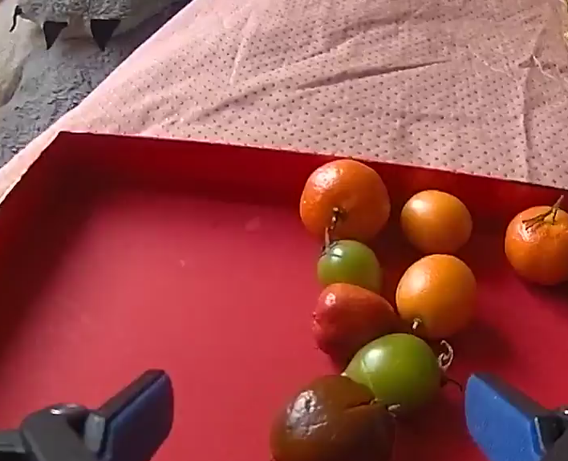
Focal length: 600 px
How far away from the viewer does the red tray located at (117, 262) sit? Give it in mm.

It's roughly 275mm from the lens.

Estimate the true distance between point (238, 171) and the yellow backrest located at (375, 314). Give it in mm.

I can't answer that: there isn't a yellow backrest in the photo.

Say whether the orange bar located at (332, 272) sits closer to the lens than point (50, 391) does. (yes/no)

I don't see any orange bar in this image.

